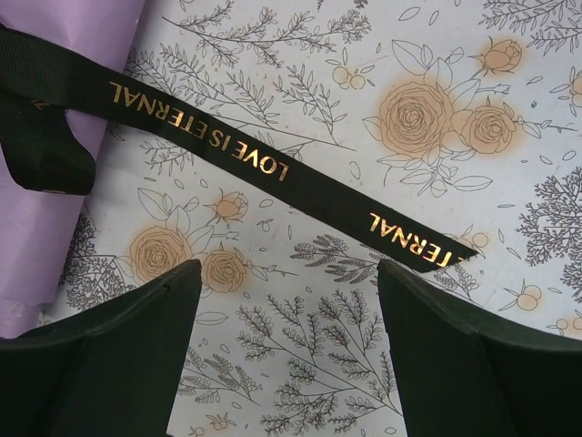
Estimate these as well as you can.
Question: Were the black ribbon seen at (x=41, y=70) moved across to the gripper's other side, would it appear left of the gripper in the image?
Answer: no

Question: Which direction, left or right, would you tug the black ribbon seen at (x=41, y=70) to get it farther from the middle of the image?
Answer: left

